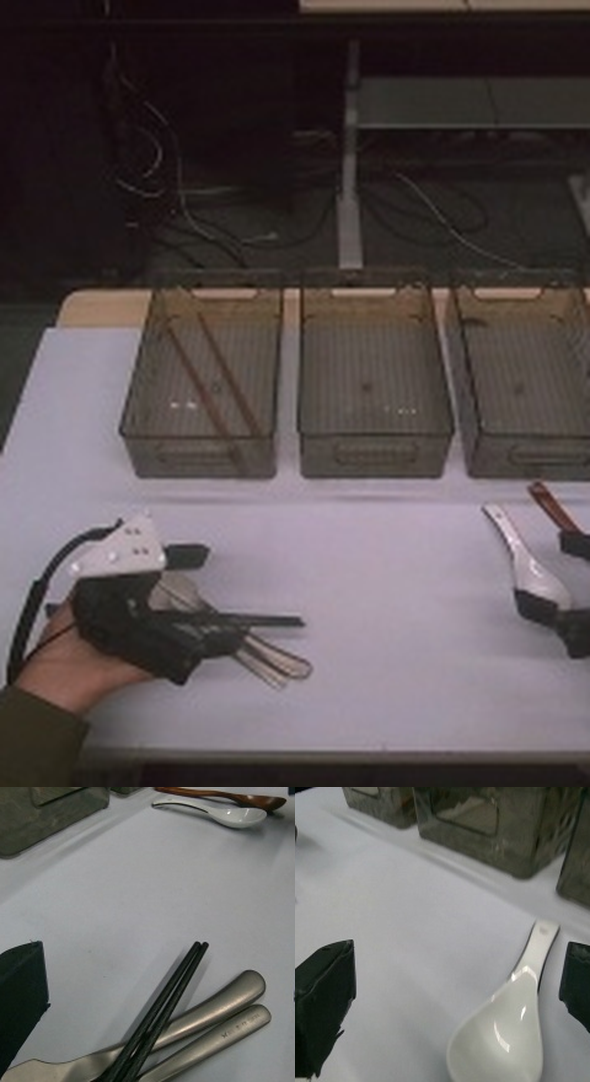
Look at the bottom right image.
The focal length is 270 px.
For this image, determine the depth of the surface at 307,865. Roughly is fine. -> 0.30 m.
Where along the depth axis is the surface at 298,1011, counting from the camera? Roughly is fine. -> 0.06 m.
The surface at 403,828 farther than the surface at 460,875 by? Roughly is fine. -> 0.08 m.
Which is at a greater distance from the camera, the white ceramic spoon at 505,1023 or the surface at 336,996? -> The white ceramic spoon at 505,1023.
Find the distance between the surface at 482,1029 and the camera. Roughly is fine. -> 0.14 m.
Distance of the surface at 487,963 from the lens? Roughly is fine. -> 0.18 m.
